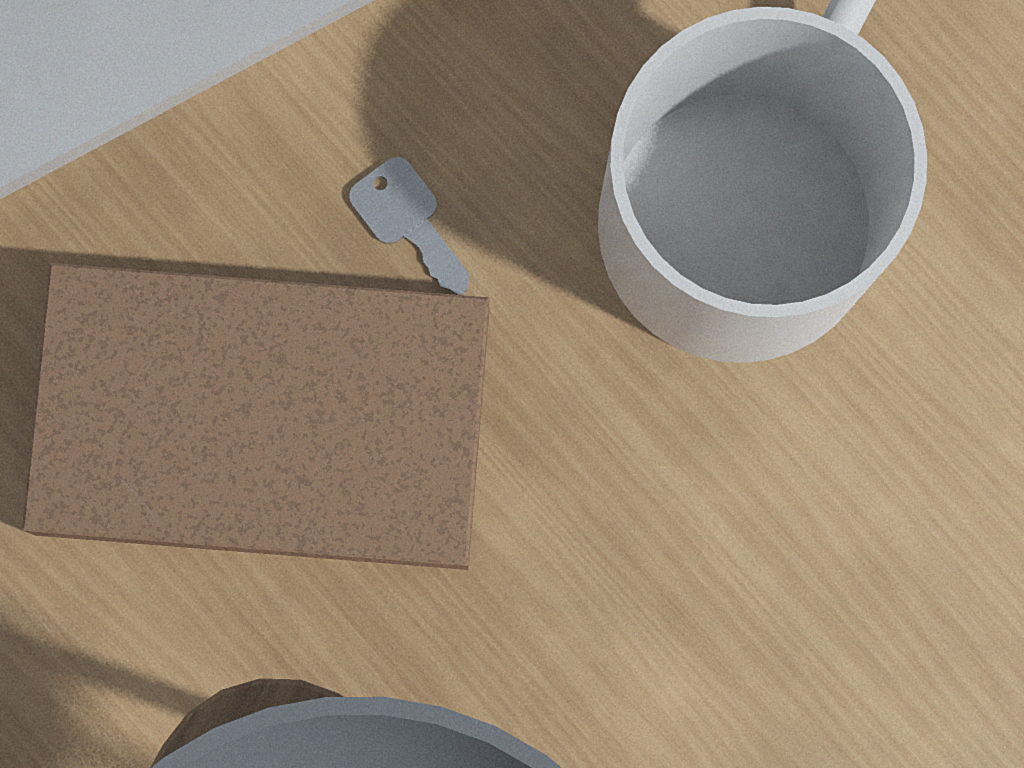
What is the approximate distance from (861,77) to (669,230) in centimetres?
7.9

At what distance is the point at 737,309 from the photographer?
59.9cm

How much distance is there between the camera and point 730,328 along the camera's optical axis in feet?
2.040

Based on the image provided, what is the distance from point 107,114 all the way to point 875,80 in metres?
0.208

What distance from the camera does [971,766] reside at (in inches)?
26.13

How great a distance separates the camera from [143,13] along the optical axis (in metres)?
0.679

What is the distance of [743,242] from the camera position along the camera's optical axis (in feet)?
2.223

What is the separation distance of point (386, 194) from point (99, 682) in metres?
0.153

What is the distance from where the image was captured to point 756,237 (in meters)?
0.678

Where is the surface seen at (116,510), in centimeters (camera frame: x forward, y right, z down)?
(65.1, -10.3, 3.3)

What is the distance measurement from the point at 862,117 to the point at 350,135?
0.462 feet

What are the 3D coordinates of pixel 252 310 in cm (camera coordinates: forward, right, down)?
(65.8, -6.9, -1.9)

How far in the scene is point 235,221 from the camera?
68.2 centimetres

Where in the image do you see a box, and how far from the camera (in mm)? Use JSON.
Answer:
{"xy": [257, 416], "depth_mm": 654}

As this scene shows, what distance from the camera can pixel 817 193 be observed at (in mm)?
679
